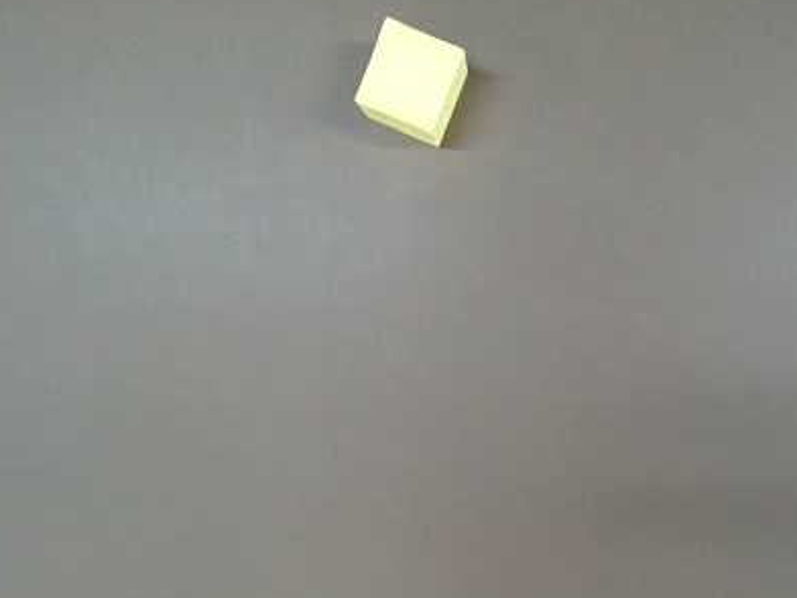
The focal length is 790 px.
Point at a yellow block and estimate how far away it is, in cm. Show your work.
Position in the image: (411, 84)
Edge pixels: (394, 128), (430, 35)
Apparent size = sqrt((430 - 394)^2 + (128 - 35)^2) = 100 px
Real size: about 6.9 cm
Depth = focal length * real size / apparent size = 790 * 6.9 / 100 = 54.5 cm
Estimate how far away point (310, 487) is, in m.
0.664
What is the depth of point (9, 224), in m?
0.633
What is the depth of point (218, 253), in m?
0.636
